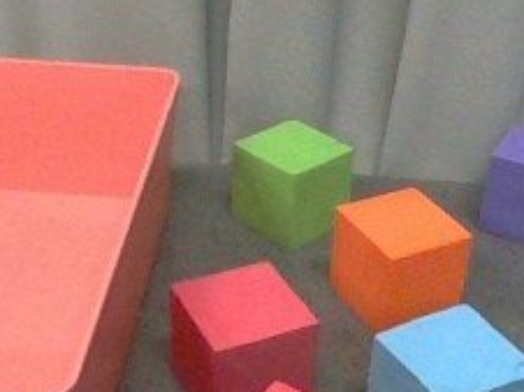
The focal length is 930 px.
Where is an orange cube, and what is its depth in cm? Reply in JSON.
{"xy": [402, 253], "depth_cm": 53.3}
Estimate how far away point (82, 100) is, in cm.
64.2
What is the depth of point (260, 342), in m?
0.46
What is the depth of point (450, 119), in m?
0.70
